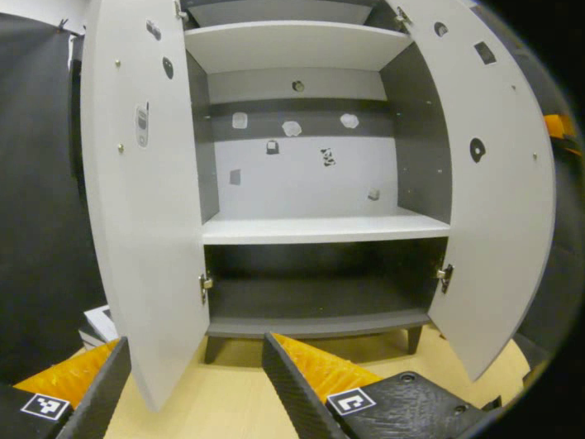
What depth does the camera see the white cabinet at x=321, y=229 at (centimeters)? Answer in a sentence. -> The range from the camera to the white cabinet at x=321, y=229 is 44.2 centimeters.
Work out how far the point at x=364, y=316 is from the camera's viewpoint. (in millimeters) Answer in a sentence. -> The distance from the camera to the point at x=364, y=316 is 468 millimeters.
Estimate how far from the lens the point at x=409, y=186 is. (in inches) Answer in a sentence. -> The distance from the camera to the point at x=409, y=186 is 23.9 inches.
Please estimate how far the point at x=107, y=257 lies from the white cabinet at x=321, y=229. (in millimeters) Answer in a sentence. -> The 3D distance between the point at x=107, y=257 and the white cabinet at x=321, y=229 comes to 338 millimeters.
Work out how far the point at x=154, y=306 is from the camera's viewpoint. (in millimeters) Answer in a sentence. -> From the lens, the point at x=154, y=306 is about 226 millimeters away.
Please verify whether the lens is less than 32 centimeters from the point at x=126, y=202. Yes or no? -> Yes.
